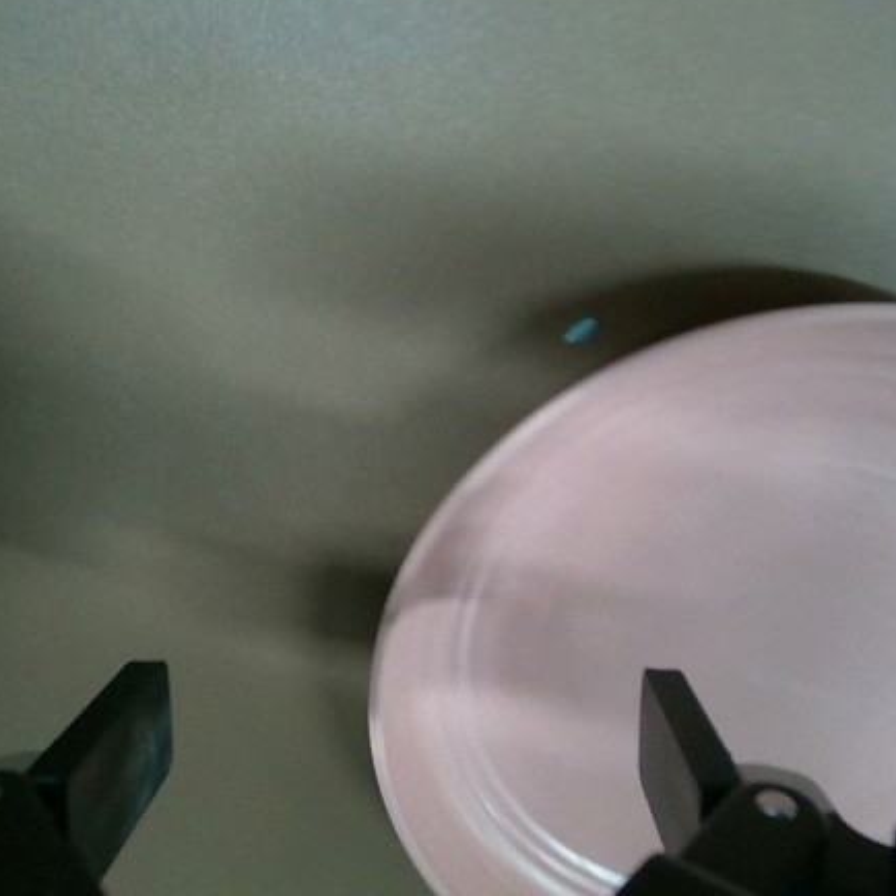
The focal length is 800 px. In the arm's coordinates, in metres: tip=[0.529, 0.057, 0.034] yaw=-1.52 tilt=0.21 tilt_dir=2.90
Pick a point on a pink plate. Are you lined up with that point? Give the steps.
Pink plate: pixel (833, 513)
Going straight down, the gripper lands at: (418, 644)
Error right in the image ≈ 0.097 m
Error up in the image ≈ 0.028 m
Image right, in the arm's axes = (cos(yaw), sin(yaw)) = (cos(-1.52), sin(-1.52)) = (0.051, -0.999)
Image up, in the arm's axes = (-sin(yaw), cos(yaw)) = (0.999, 0.051)
Move = error right × image right + error up × image up = 0.097 × (0.051, -0.999) + 0.028 × (0.999, 0.051) = (0.033, -0.095) m
Goal = tip + move = (0.529, 0.057) + (0.033, -0.095) = (0.562, -0.038) m
Length of the move = √(0.033² + (-0.095)²) = 0.101 m
Lined up (within 0.02 m)? 0.101 ≥ 0.02, so no
